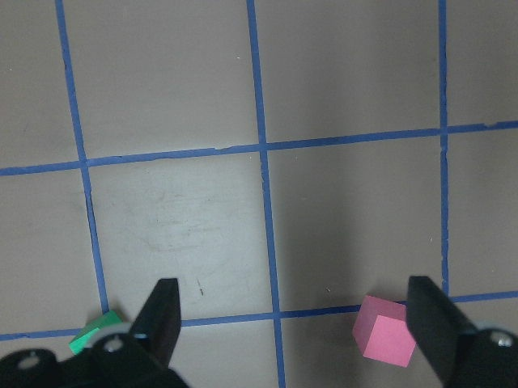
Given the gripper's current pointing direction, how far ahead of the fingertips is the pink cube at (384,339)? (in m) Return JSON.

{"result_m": 0.292}

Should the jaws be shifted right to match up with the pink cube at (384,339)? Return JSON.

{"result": true}

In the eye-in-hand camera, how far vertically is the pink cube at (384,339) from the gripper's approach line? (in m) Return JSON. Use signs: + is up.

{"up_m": -0.214}

